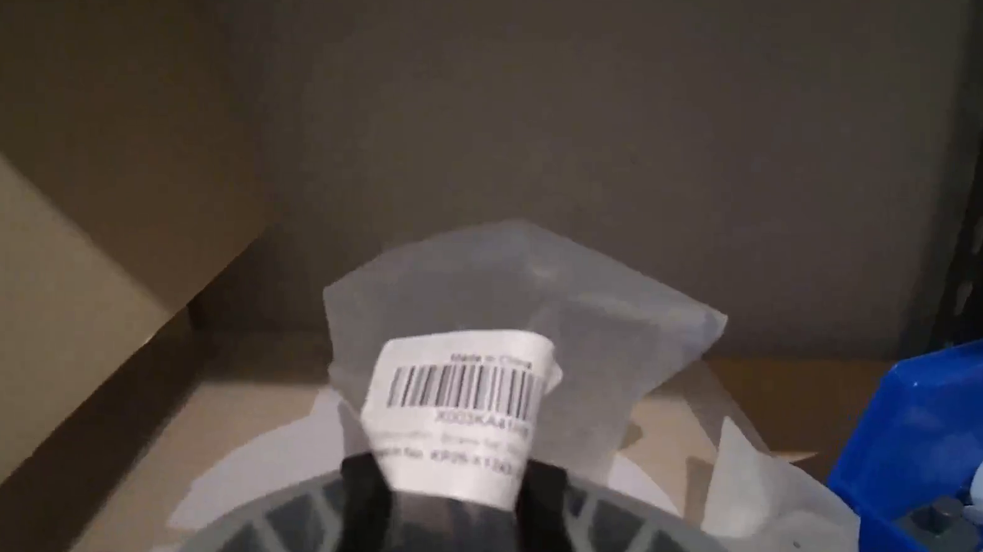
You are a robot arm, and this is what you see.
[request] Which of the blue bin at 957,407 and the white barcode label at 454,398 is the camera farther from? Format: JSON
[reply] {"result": "blue bin"}
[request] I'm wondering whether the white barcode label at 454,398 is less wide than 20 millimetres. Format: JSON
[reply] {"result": false}
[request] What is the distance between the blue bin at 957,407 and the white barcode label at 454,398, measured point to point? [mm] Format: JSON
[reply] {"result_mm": 173}
